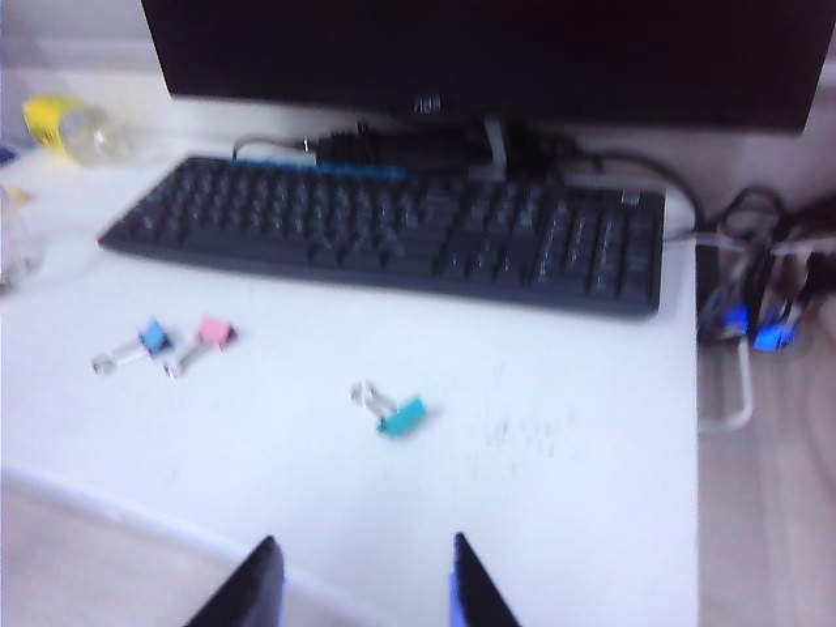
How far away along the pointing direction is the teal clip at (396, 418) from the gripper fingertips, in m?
0.179
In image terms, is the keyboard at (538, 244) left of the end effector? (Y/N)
N.
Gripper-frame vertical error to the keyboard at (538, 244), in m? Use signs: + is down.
0.101
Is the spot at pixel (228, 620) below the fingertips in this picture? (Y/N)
Y.
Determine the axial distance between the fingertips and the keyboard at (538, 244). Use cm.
32.9
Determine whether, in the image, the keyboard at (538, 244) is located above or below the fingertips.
Above.
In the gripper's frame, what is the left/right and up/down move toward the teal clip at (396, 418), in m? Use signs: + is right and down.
-0.010, 0.134
